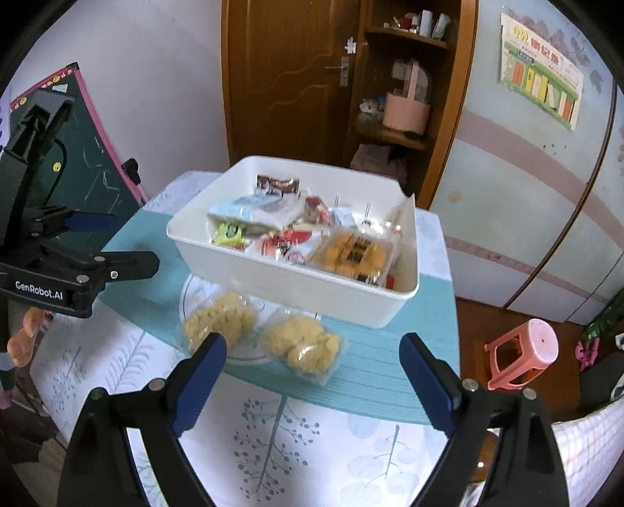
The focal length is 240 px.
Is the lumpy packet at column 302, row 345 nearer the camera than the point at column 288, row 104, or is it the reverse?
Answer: The lumpy packet at column 302, row 345.
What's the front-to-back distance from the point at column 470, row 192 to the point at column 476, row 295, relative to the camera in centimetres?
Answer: Roughly 35.9 centimetres.
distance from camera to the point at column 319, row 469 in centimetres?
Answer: Roughly 17.5 centimetres.
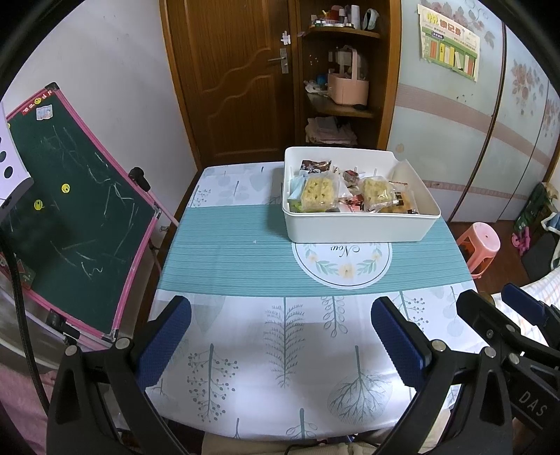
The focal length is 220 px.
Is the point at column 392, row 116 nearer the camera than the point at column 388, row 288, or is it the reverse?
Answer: The point at column 388, row 288.
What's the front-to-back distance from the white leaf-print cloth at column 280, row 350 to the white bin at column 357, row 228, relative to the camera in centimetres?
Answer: Roughly 7.6 centimetres.
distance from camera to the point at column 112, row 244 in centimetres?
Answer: Roughly 51.4 centimetres.
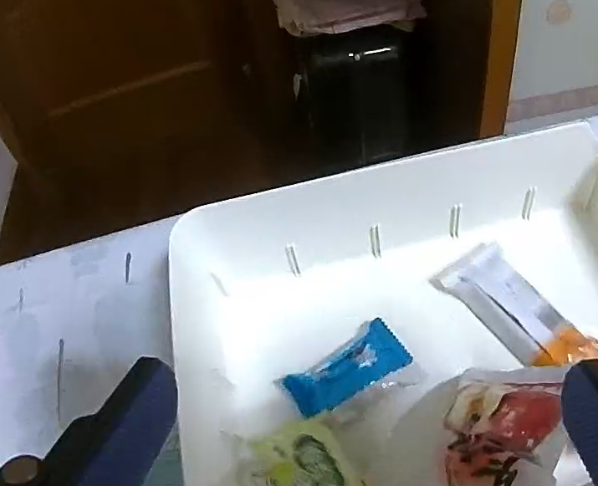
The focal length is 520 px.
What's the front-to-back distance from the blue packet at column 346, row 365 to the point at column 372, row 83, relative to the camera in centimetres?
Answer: Roughly 75.4 centimetres.
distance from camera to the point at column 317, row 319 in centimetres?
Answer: Roughly 35.4 centimetres.
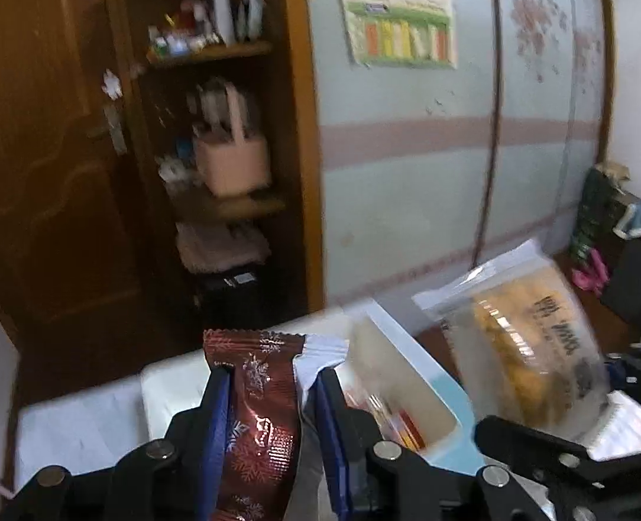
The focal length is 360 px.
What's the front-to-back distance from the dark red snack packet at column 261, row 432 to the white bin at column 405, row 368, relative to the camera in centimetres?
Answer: Roughly 32.5 centimetres.
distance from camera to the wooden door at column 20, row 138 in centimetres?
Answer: Roughly 95.0 centimetres.
